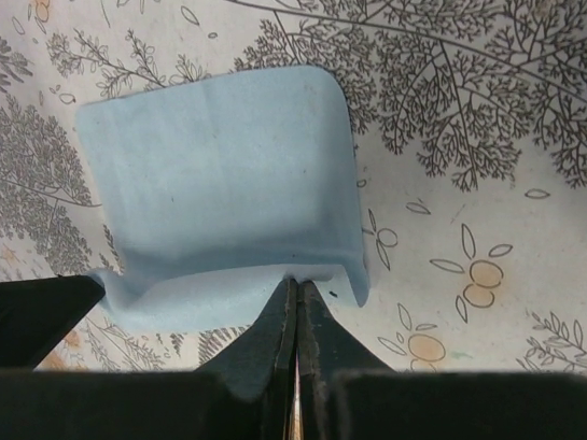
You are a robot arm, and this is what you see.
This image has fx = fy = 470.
Input: What is the depth value of point (x=228, y=141)? No need to be exact.
Output: 170 mm
Input: What is the depth value of point (x=432, y=362)? No need to be exact.
Output: 158 mm
Input: What is the depth value of point (x=80, y=2)? No need to be exact.
Output: 185 mm
Input: What is the depth value of point (x=115, y=291)? No need to be exact.
Output: 213 mm
Input: What is the depth value of point (x=493, y=365)? No need to be exact.
Output: 145 mm
Input: What is the depth value of point (x=61, y=2)? No need to be exact.
Output: 191 mm
Input: At what distance from the camera does point (x=340, y=34) appear? No need to be exact.
Output: 133 mm
